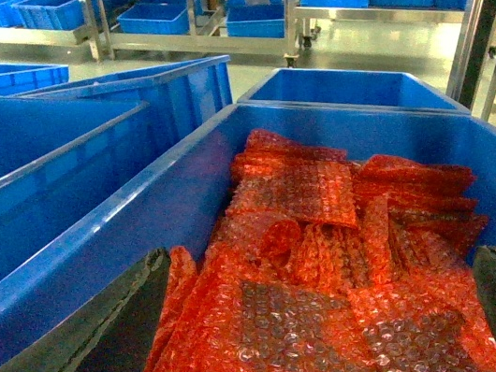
Operator: how far forward along the tool axis is the red bubble wrap at x=335, y=265 relative to the finger tips
Use centimetres. Reply in plain English.
Robot: 18.1 cm in the pointing direction.
Operator: Shift the hand to face the red bubble wrap at x=335, y=265: how much over and up or down? Use centimetres. Reply in plain English.
Robot: Shift 3.6 cm to the right and 17.1 cm down.
